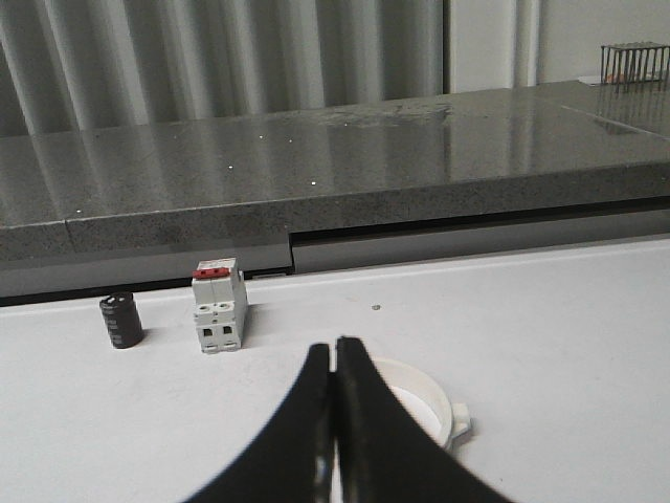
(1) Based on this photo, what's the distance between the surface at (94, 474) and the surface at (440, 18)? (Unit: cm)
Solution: 101.8 centimetres
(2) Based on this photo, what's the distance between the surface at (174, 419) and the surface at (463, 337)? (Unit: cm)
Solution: 25.0 centimetres
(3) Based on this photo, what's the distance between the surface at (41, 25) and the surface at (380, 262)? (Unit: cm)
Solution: 88.4 centimetres
